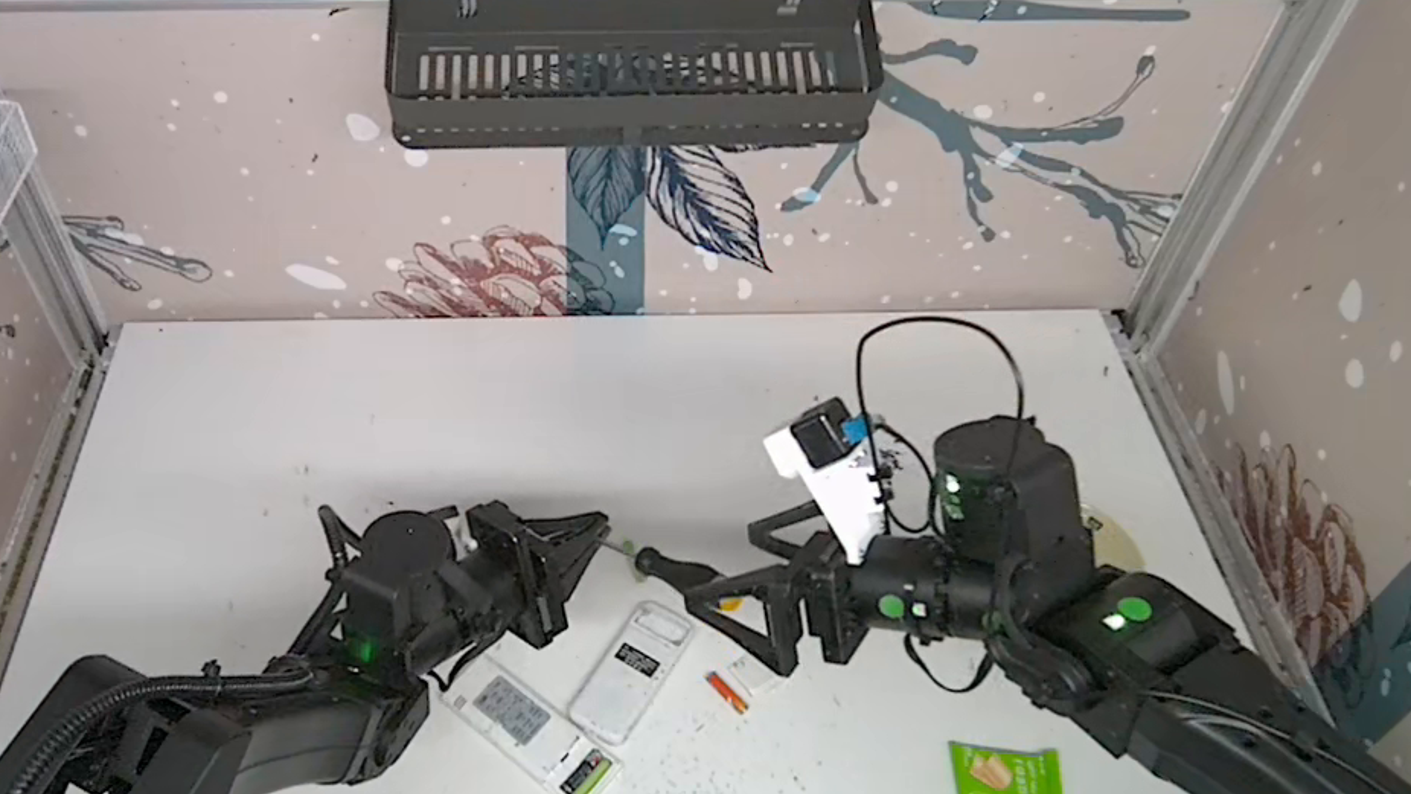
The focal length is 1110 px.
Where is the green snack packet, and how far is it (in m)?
(986, 779), 0.890 m
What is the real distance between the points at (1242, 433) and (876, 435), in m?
0.669
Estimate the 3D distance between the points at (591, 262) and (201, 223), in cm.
41.6
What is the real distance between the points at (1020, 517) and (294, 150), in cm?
78.7
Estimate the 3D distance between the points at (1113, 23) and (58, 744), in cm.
101.7
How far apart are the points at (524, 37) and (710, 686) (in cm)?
58.0
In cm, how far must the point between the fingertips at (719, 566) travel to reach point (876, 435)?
15.1
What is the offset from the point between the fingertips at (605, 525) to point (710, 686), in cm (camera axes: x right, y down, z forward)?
9.4, 14.7, 9.0
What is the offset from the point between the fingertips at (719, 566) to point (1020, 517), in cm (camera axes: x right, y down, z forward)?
12.9, -4.7, -17.0
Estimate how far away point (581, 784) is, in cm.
88.9
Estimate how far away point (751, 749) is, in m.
0.919
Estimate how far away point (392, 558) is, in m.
0.700
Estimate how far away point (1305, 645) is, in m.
1.015
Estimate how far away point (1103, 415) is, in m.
1.163
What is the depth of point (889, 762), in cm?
90.7
